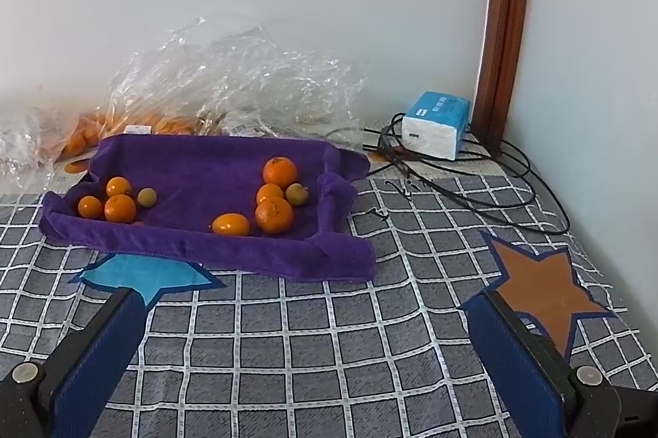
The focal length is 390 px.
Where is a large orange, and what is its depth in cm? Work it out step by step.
Position in the image: (273, 214)
Endpoints: (254, 215), (293, 215)
Size in the image = 293 - 254 = 39 px
Real size ~ 4.1 cm
Distance = focal length * real size / size in the image = 390 * 4.1 / 39 = 41.0 cm
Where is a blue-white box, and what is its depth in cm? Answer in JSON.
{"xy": [433, 127], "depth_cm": 55.1}
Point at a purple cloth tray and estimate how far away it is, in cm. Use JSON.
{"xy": [200, 177], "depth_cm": 51.2}
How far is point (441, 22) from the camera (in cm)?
62.6
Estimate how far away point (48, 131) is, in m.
0.520
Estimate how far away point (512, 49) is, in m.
0.599
